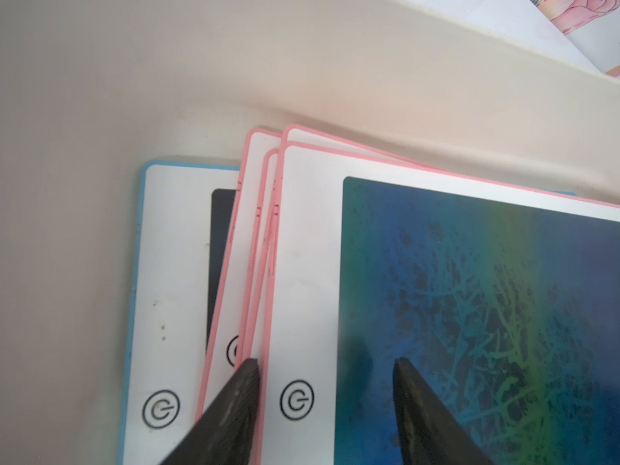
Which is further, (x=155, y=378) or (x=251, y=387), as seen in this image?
(x=155, y=378)

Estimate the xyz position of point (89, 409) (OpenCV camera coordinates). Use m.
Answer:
(-0.088, 0.066, 0.113)

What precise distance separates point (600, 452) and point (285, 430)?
6.93 inches

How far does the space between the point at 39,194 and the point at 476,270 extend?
203 millimetres

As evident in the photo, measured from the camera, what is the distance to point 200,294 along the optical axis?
0.122 metres

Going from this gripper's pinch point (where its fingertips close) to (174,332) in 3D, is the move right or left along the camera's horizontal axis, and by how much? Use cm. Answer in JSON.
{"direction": "left", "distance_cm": 6.5}

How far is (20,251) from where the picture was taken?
0.116 meters

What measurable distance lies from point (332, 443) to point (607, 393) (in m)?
0.173

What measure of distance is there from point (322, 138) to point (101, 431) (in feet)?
0.483

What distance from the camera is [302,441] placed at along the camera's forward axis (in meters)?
0.094

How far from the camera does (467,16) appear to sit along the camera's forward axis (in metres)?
0.203

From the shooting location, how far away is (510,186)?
142 millimetres

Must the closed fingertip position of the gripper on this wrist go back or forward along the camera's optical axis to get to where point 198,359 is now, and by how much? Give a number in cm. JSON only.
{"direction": "forward", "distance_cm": 2.2}

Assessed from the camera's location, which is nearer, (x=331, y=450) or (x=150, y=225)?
(x=331, y=450)

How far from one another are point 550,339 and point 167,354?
0.640ft

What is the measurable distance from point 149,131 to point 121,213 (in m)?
0.040

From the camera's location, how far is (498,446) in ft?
0.383

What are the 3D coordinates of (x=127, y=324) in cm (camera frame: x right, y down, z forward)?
(-7.8, 3.7, 11.9)

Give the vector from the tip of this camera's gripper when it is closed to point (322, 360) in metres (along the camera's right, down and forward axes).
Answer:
(-0.002, -0.003, 0.004)

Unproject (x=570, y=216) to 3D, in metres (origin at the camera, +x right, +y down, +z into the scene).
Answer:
(0.166, -0.010, 0.153)

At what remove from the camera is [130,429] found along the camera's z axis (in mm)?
111

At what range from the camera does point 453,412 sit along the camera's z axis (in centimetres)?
11.2

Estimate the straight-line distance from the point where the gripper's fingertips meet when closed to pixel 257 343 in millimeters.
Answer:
28

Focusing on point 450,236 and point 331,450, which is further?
point 450,236

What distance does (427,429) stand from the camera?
0.065 metres
